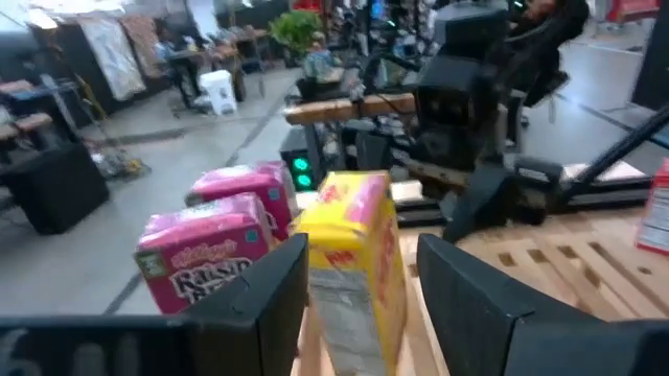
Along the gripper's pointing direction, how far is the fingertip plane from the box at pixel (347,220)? About 0.054 m, forward only.
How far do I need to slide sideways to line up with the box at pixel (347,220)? From here, 0.005 m to the left.
